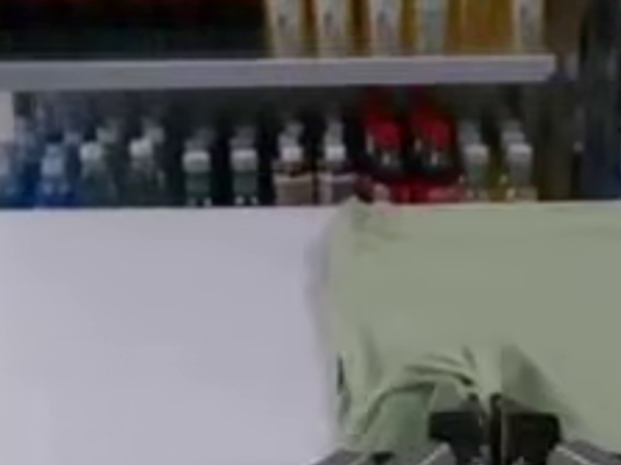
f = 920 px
From where the camera sits, does the point at x=238, y=93 lie nearer than the point at x=265, y=299?
A) No
B) Yes
A
Looking at this photo, what's the depth of the point at x=285, y=176?
A) 0.33 metres
B) 1.45 metres
C) 0.69 metres
B
From where the camera stands, is the point at x=363, y=148 or the point at x=285, y=382 closer?
A) the point at x=285, y=382
B) the point at x=363, y=148
A
